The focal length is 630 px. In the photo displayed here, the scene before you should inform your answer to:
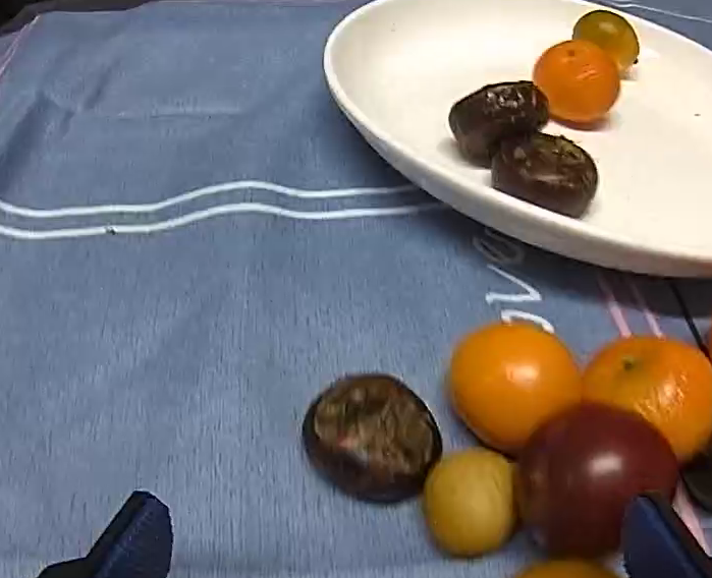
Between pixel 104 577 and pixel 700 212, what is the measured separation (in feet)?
0.875

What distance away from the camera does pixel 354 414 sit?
160 mm

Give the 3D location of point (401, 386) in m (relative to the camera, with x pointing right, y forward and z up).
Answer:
(0.012, 0.169, -0.026)

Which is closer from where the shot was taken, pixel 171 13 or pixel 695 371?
pixel 695 371

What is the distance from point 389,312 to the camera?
206 mm

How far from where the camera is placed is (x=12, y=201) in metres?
0.241

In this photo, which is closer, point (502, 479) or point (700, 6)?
point (502, 479)

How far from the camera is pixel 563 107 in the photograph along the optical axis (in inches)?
11.22

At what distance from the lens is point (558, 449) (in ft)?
0.406

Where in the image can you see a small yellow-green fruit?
(605,38)

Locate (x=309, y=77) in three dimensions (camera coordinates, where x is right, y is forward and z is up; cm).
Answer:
(-2.6, 32.3, 11.4)

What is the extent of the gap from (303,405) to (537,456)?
76 millimetres

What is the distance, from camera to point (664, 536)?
0.088 meters

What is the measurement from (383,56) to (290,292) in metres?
0.159

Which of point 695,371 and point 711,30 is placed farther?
point 711,30

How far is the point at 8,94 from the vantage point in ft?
1.005

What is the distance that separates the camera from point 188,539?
0.490ft

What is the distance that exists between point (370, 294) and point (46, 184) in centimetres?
15.5
